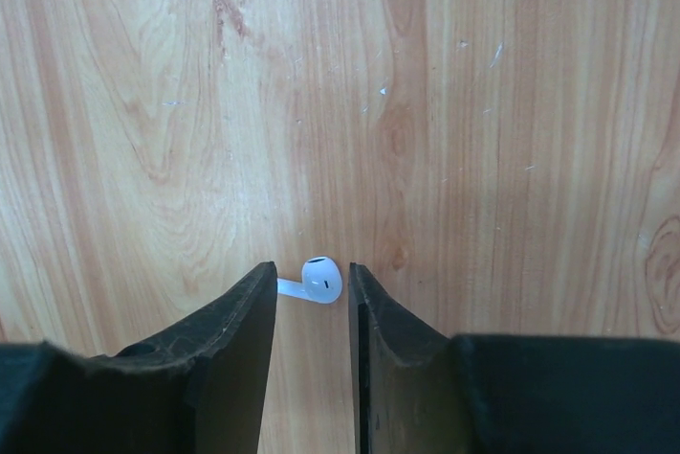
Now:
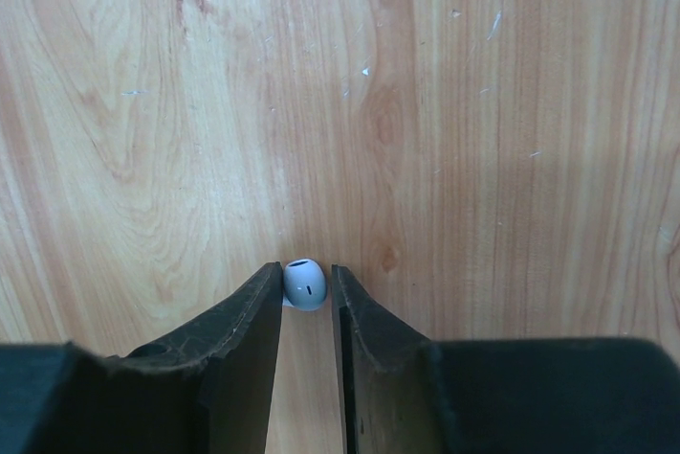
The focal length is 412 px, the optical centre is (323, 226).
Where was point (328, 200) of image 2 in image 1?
[345, 204]
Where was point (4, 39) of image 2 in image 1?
[59, 53]
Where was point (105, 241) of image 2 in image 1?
[138, 237]
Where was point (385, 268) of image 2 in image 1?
[395, 267]
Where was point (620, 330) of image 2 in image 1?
[604, 328]
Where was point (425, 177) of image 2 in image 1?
[432, 186]
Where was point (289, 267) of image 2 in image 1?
[308, 264]
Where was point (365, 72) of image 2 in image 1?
[383, 91]
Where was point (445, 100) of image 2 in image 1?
[452, 118]
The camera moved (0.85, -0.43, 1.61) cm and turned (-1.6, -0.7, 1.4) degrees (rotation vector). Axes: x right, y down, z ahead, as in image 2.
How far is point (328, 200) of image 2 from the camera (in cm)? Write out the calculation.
Same point in image 1: (345, 204)
Lens distortion: small
With the camera's turn undone = (345, 204) rotated by (1.6, 0.7, -1.4) degrees = (349, 192)
Disparity in x = 349 − 328 = 21 px
Pixels from centre = 349 − 323 = 26 px
Depth = (focal length × move right − pixels from centre × move ahead) / disparity = (412 × 0.85 − 26 × 1.61) / 21 = (350.2 − 41.86) / 21 = 308.34 / 21 = 14.7 cm
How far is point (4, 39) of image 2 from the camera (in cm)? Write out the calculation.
Same point in image 1: (59, 53)
Lens distortion: small
With the camera's turn undone = (59, 53) rotated by (1.6, 0.7, -1.4) degrees = (59, 47)
Disparity in x = 59 − 4 = 55 px
Pixels from centre = 59 − 323 = -264 px
Depth = (focal length × move right − pixels from centre × move ahead) / disparity = (412 × 0.85 − (-264) × 1.61) / 55 = (350.2 − (-425.04)) / 55 = 775.24 / 55 = 14.1 cm
